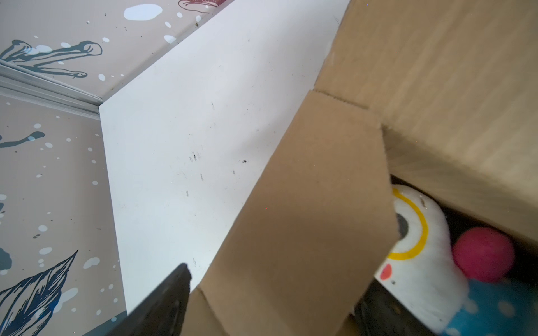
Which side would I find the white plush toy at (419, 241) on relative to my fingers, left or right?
right
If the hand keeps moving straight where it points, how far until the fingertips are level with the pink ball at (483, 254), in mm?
25 millimetres
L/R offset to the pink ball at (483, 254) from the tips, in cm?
right 14.7 centimetres
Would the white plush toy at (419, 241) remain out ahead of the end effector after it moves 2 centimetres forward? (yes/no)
yes
